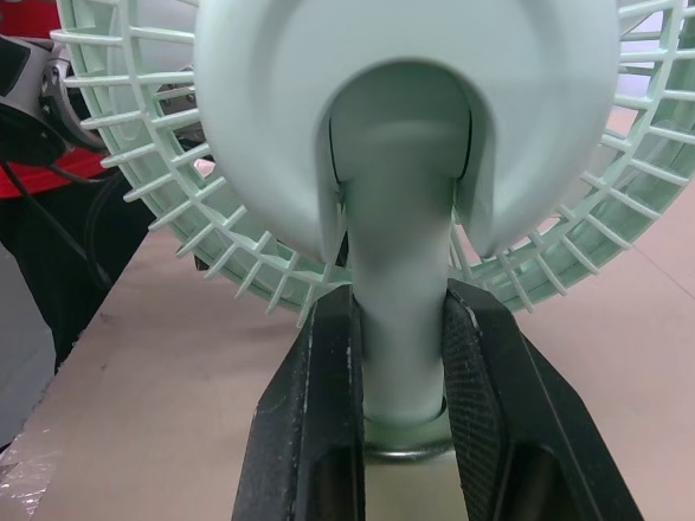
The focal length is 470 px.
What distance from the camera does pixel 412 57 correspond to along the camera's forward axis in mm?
56

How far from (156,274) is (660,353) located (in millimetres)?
327

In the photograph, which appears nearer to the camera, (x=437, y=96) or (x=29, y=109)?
(x=437, y=96)

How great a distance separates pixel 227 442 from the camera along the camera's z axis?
220 millimetres

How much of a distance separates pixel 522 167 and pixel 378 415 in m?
0.061

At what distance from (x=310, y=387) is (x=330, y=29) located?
0.045 metres

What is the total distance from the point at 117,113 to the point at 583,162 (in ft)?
0.304

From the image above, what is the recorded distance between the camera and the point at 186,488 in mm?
202

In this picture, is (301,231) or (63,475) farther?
(63,475)

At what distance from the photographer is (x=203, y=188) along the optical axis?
0.110 metres

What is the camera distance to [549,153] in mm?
59

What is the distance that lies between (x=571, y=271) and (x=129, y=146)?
106 millimetres

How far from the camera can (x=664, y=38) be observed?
0.089m

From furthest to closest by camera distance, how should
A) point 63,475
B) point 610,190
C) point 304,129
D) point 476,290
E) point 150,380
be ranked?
point 150,380
point 63,475
point 610,190
point 476,290
point 304,129

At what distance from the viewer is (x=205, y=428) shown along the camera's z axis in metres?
0.227

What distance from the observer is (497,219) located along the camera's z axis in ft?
0.203

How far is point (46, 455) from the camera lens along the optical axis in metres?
0.221

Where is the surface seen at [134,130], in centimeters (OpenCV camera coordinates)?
(-4.6, -2.8, 10.3)

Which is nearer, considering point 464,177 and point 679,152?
point 464,177

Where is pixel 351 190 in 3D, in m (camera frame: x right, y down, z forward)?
(0.001, -0.010, 0.070)

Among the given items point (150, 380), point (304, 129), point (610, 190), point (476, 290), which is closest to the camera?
point (304, 129)

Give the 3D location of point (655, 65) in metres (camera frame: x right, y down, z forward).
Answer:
(0.063, -0.040, 0.093)

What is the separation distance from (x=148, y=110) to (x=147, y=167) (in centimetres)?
1.3
